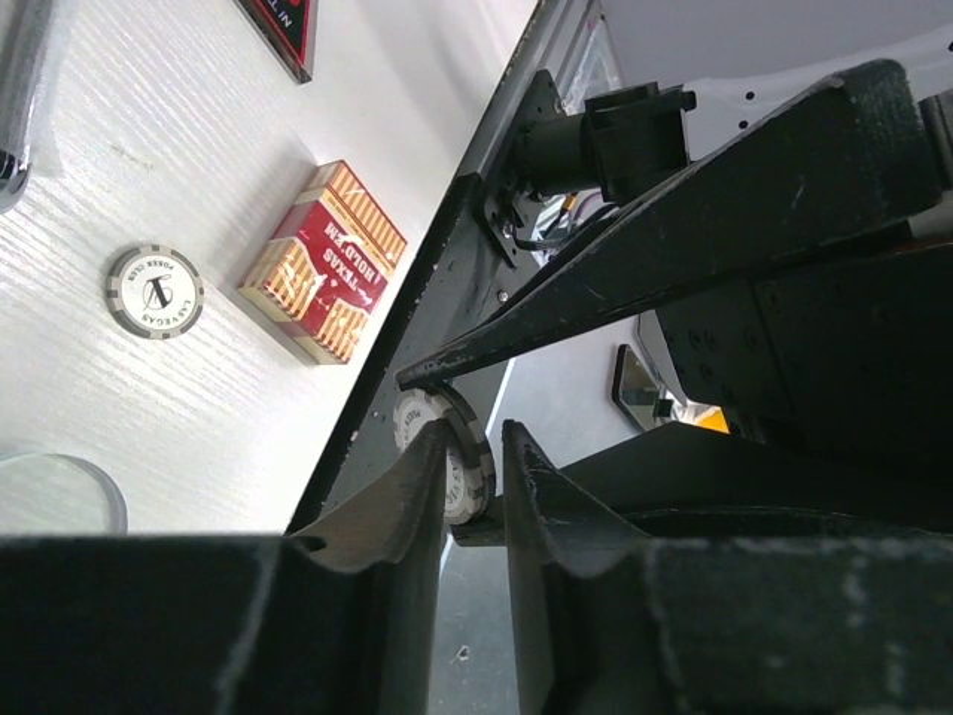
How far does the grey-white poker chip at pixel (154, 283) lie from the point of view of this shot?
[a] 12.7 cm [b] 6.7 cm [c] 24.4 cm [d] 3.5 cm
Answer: [c] 24.4 cm
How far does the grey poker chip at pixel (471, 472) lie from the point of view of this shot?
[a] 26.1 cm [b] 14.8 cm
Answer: [b] 14.8 cm
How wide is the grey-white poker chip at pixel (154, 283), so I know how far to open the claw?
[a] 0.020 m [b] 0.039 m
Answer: [b] 0.039 m
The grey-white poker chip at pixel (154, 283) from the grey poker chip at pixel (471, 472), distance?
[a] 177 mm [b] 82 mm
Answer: [a] 177 mm
